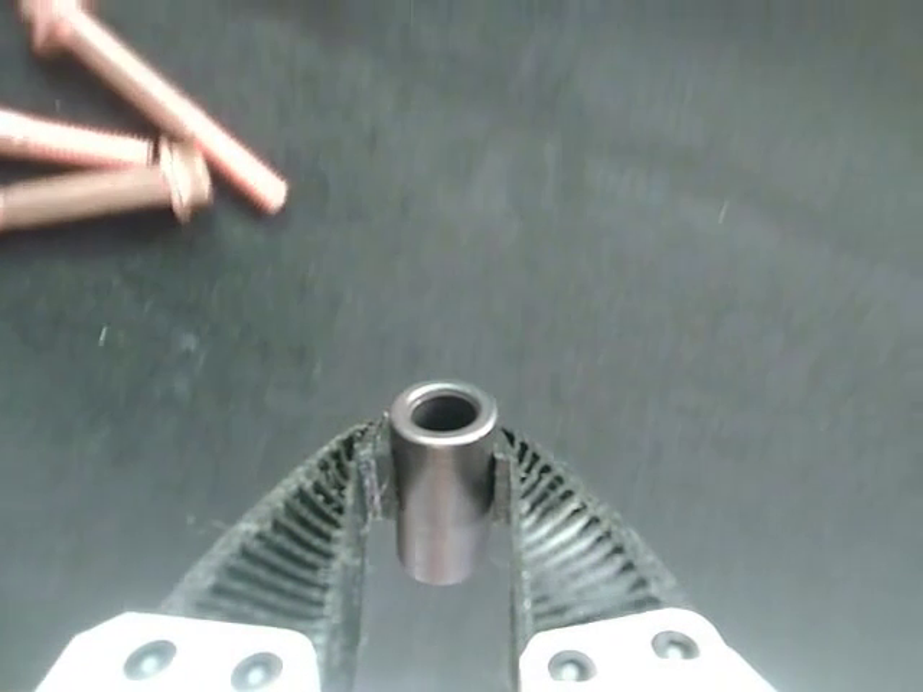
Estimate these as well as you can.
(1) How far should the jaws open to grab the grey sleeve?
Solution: 0.02 meters
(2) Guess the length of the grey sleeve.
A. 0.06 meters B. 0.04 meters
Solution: B
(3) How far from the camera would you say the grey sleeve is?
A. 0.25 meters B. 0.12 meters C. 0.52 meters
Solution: B
